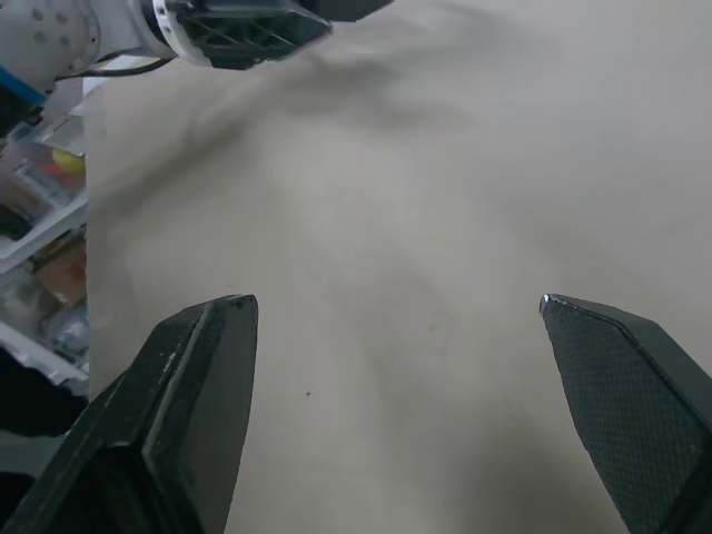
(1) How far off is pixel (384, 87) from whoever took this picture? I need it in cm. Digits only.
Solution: 25.3
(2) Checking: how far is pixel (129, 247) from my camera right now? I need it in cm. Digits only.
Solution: 24.5
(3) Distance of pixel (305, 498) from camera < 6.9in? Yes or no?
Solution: Yes.
